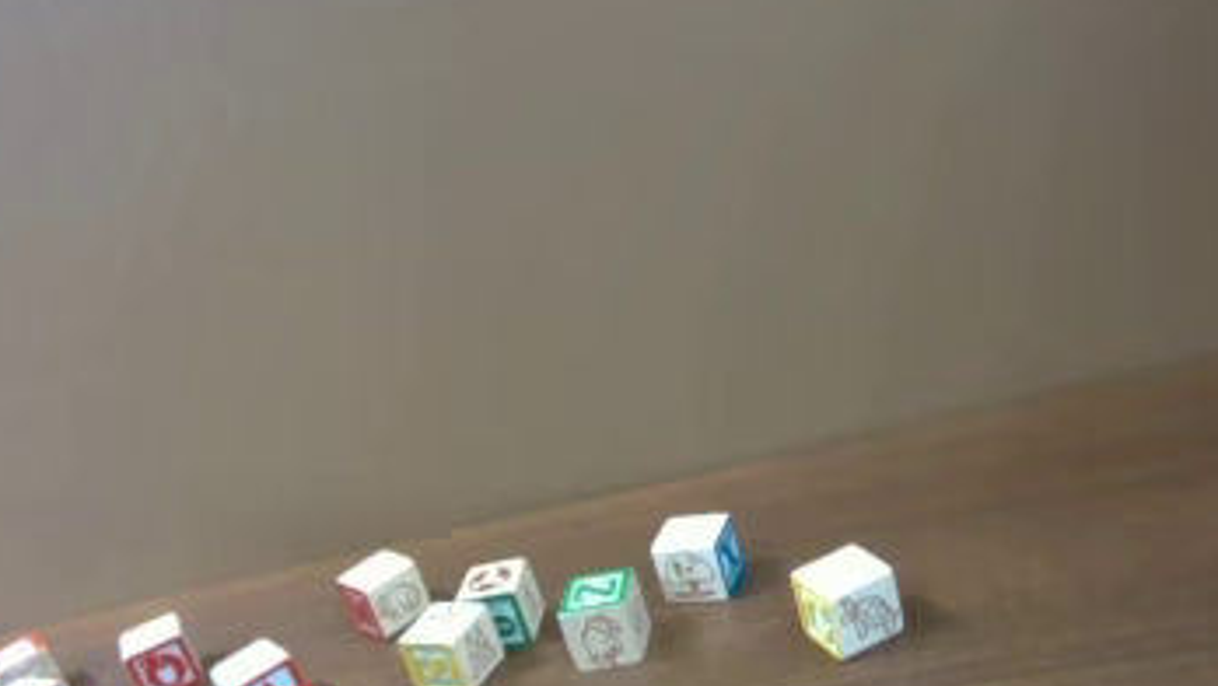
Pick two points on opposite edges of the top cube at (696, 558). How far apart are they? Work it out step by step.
Physical size ≈ 4.0 cm
Edges: (652, 558), (743, 558)
Apparent size = 743 - 652 = 91 px
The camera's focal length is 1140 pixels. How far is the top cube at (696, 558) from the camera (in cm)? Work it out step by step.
Depth = focal length * physical size / apparent size = 1140 * 4.0 / 91 = 50.1 cm
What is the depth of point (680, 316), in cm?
60.5
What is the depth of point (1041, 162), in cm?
56.4
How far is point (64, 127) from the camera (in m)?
0.569
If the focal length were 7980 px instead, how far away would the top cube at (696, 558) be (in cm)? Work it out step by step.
Depth = focal length * physical size / apparent size = 7980 * 4.0 / 91 = 350.8 cm
